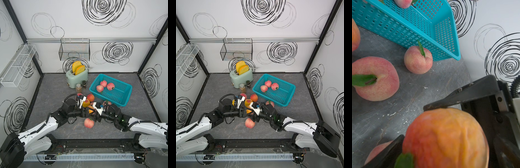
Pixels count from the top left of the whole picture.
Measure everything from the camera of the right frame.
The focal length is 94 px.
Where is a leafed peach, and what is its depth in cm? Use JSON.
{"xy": [418, 59], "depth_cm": 24.5}
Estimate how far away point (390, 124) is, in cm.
21.3
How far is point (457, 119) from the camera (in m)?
0.072
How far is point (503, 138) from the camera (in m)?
0.083
